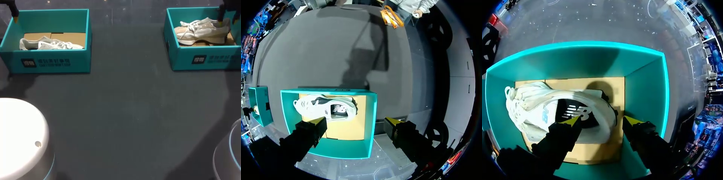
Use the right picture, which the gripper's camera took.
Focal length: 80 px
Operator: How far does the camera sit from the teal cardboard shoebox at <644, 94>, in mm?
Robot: 127 millimetres
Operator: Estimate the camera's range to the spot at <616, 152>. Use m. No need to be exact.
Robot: 0.21 metres
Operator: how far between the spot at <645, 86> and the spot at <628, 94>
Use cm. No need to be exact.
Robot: 7 centimetres
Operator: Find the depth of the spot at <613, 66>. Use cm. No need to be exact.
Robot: 13 centimetres
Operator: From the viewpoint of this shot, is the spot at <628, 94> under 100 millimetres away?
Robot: No
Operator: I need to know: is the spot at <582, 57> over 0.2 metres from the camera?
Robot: No
